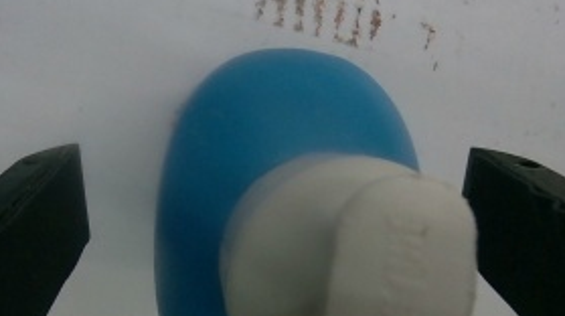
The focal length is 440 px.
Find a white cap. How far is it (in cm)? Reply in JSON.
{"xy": [353, 266], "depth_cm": 4.5}
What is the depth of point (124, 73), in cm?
23.3
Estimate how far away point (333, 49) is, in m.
0.246
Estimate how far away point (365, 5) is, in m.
0.247
